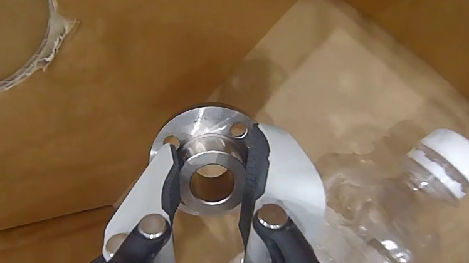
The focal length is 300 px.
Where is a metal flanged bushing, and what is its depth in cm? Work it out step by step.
Position in the image: (209, 136)
Opposite edges: (190, 213), (206, 105)
Span in pixels = √((206 - 190)² + (213 - 105)²) = 109 px
Actual span ≈ 4.6 cm
Distance = focal length × actual span / span in pixels = 300 × 4.6 / 109 = 12.7 cm
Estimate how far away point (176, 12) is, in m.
0.13
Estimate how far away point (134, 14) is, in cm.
11.8
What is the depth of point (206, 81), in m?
0.19
